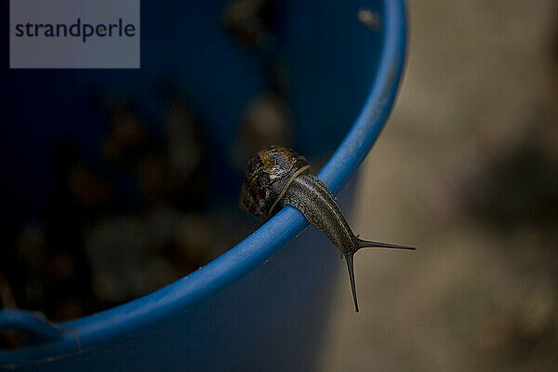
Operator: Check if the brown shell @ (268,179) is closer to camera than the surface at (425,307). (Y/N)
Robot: Y.
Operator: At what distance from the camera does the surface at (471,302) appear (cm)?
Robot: 48.0 cm.
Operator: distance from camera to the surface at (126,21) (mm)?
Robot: 372 mm.
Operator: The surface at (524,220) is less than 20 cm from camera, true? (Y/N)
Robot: N.
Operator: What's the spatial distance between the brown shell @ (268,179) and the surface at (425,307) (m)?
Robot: 0.170 m.
